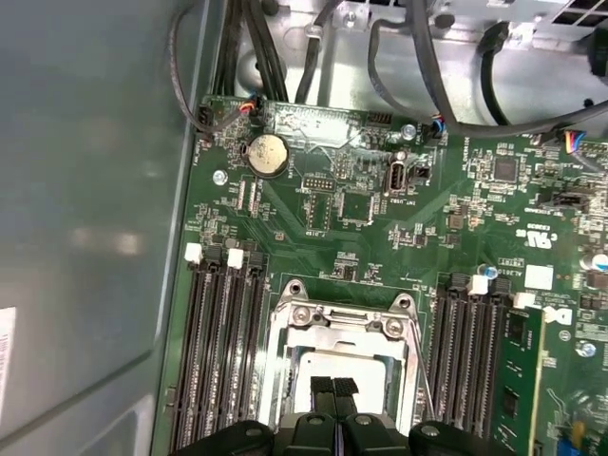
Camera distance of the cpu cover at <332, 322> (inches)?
About 7.3 inches.

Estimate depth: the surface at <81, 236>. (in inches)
About 4.6 inches.

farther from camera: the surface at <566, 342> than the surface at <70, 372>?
Yes.

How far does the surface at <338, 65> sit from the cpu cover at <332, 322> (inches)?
About 5.6 inches.

